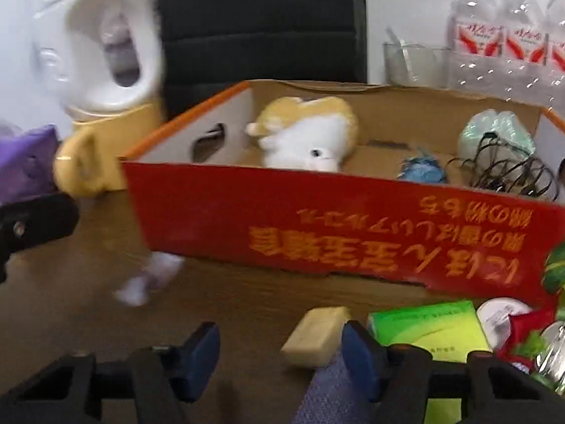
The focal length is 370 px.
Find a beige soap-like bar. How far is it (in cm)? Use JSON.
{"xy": [315, 339], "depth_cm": 16.2}
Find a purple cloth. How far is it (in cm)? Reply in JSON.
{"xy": [332, 404], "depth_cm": 14.2}
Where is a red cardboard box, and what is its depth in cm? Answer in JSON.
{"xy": [357, 221], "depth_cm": 18.7}
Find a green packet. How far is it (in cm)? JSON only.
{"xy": [454, 334], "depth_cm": 12.9}
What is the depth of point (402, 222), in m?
0.179
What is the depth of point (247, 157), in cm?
36.9
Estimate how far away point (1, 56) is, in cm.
64.9
